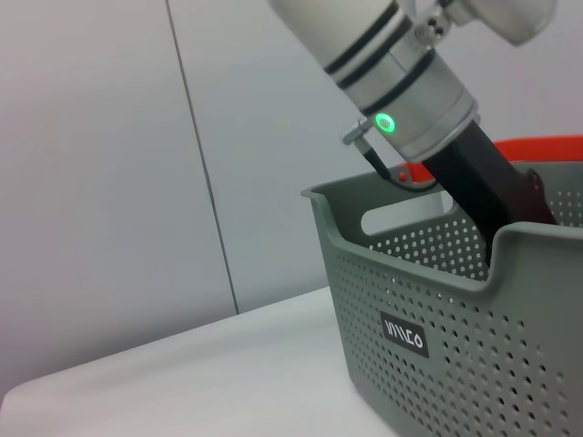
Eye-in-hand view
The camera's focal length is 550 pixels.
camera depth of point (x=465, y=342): 320 millimeters
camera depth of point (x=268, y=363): 631 millimeters
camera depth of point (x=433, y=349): 352 millimeters
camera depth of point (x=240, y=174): 831 millimeters
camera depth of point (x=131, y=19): 750 millimeters
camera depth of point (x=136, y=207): 793 millimeters
